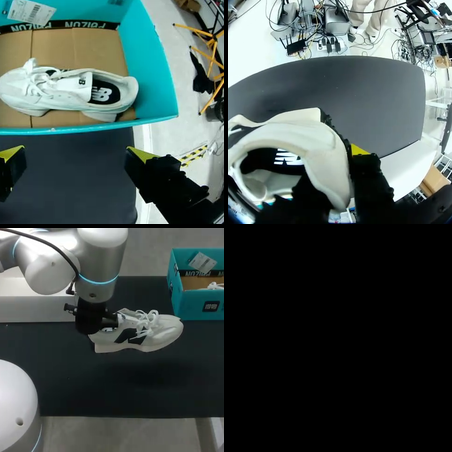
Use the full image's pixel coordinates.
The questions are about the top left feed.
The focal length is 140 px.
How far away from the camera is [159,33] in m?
1.52

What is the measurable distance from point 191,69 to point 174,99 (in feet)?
5.86

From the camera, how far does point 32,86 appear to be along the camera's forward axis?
0.21 meters

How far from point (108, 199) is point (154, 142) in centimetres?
104.7

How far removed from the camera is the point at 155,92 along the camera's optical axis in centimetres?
27.5

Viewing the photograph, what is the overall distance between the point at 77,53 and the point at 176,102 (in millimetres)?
261

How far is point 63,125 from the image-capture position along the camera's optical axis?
298 mm

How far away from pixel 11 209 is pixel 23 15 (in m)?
0.51

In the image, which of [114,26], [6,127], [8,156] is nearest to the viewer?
[8,156]

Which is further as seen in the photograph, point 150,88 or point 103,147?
point 103,147

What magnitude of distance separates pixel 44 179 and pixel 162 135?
1.24 meters

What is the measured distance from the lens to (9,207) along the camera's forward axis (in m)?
0.23

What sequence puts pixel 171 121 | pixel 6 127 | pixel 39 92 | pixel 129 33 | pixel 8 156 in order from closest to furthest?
pixel 8 156 → pixel 39 92 → pixel 6 127 → pixel 129 33 → pixel 171 121

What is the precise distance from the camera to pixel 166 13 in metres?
1.70

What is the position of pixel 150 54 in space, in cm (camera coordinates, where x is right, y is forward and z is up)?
(8.5, 26.7, 11.5)

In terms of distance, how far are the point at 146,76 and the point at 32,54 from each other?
28.3 centimetres

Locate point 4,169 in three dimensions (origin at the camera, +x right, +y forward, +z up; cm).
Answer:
(-5.9, 5.9, -3.6)

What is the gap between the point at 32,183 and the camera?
0.26m

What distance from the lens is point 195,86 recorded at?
61.61 inches

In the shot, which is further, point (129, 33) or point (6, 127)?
point (129, 33)

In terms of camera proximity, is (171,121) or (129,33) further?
(171,121)

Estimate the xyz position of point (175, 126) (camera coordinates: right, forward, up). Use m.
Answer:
(0.690, 1.393, -0.163)

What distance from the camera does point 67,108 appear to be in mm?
234
